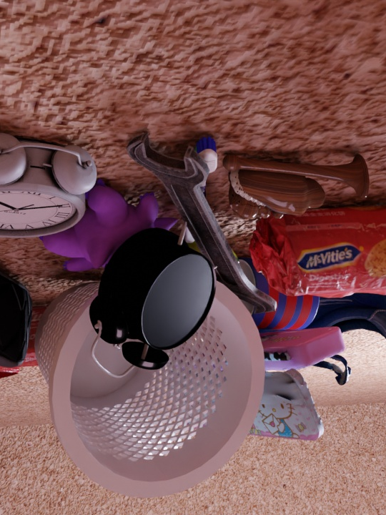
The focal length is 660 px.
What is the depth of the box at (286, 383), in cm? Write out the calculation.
Edges: (299, 329), (299, 439)
Actual size ≈ 11.4 cm
Size in the image = 439 − 329 = 110 px
Distance from the camera = focal length × actual size / size in the image = 660 × 11.4 / 110 = 68.4 cm
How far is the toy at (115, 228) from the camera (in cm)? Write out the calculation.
Edges: (69, 271), (151, 192)
Actual size ≈ 9.0 cm
Size in the image = √((151 − 69)² + (271 − 192)²) = 114 px
Distance from the camera = focal length × actual size / size in the image = 660 × 9.0 / 114 = 52.1 cm
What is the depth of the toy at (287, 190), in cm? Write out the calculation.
Edges: (230, 187), (368, 187)
Actual size ≈ 9.9 cm
Size in the image = 368 − 230 = 138 px
Distance from the camera = focal length × actual size / size in the image = 660 × 9.9 / 138 = 47.3 cm
